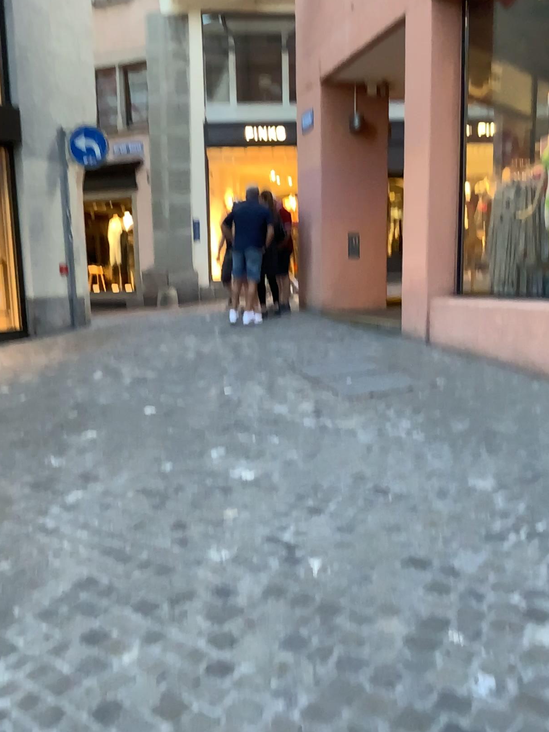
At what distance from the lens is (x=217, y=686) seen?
2.01 m

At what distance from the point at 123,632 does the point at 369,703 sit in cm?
88

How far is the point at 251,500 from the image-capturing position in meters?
3.44

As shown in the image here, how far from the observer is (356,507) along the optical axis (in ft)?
10.6

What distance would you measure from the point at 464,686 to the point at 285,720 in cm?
49

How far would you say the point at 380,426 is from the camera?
4.58 meters

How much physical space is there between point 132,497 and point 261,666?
5.54 feet

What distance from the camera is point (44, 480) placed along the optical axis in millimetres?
4012

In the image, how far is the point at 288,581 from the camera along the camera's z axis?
2.60 m

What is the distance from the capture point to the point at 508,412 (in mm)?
4708

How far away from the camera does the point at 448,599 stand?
7.77 feet

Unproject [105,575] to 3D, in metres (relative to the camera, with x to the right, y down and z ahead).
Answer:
(-0.66, 0.82, 2.77)

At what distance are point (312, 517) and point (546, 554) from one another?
3.25 feet

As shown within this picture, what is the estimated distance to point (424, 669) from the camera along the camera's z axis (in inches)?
79.0

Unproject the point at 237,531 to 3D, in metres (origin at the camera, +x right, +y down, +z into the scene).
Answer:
(-0.16, 0.71, 3.09)

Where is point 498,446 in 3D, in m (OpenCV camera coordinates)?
(1.23, 0.44, 3.98)
